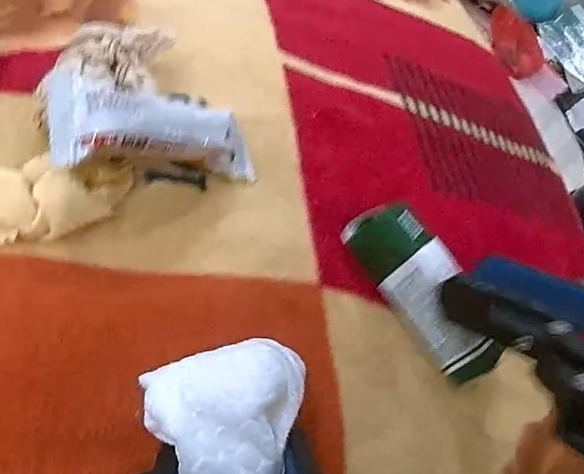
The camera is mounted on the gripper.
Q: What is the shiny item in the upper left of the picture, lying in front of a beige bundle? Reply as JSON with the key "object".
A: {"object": "white plastic packet"}
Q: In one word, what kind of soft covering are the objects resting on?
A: Blanket
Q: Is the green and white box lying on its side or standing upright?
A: Lying on its side
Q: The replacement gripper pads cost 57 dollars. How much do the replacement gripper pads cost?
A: The replacement gripper pads cost 57 dollars.
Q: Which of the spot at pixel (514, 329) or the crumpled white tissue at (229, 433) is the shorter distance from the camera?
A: The crumpled white tissue at (229, 433).
